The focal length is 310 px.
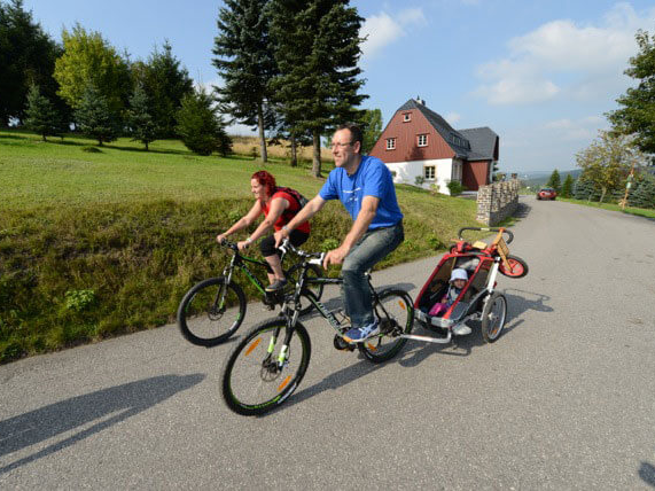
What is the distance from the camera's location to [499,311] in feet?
14.6

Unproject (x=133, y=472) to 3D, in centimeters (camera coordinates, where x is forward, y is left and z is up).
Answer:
(219, 142, -165)

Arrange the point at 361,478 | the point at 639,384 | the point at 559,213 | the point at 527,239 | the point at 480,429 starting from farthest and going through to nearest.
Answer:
the point at 559,213, the point at 527,239, the point at 639,384, the point at 480,429, the point at 361,478

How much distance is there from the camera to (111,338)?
4037mm

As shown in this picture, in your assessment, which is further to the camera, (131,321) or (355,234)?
(131,321)

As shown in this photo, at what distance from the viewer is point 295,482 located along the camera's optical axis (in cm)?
218

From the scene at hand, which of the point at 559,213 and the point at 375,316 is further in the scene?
the point at 559,213

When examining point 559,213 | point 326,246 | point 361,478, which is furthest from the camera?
point 559,213

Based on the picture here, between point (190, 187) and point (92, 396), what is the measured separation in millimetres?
7799

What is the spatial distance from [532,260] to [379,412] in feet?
25.9

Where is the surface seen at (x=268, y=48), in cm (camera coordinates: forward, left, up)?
(2463, 477, 1582)

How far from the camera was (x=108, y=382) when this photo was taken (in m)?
3.14

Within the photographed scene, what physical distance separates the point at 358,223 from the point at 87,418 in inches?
118

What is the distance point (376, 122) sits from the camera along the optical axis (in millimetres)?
76920

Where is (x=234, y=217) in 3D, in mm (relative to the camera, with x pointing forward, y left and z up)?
(7115, 2187, 659)

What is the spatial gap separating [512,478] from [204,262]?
5.26 meters

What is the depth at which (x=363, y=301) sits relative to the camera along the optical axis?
3278 mm

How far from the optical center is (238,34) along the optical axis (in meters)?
24.1

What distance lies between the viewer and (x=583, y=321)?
4.92 meters

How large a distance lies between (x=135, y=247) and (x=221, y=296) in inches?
90.7

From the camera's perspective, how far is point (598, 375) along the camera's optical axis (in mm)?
3521

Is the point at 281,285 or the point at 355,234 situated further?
the point at 281,285

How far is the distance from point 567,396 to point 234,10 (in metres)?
30.5
